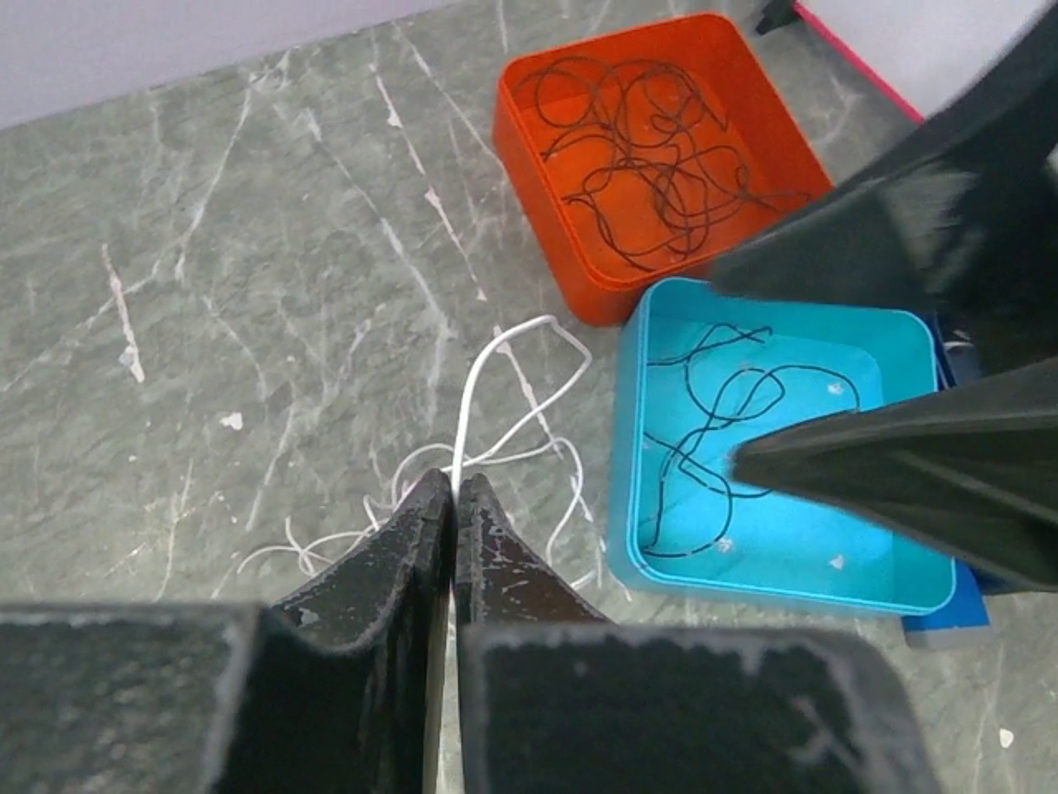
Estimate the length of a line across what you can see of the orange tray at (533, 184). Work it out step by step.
True size ≈ 20.0 cm
Edge pixels: (526, 215), (766, 75)
Size in the image = sqrt((766 - 526)^2 + (215 - 75)^2) = 278 px
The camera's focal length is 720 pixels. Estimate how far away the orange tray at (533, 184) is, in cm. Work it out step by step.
Distance from the camera = focal length * true size / size in the image = 720 * 20.0 / 278 = 51.8 cm
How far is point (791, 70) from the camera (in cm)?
57.4
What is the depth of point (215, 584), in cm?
41.5
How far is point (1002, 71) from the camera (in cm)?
17.8
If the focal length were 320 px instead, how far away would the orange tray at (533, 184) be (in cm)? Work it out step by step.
Distance from the camera = focal length * true size / size in the image = 320 * 20.0 / 278 = 23.0 cm
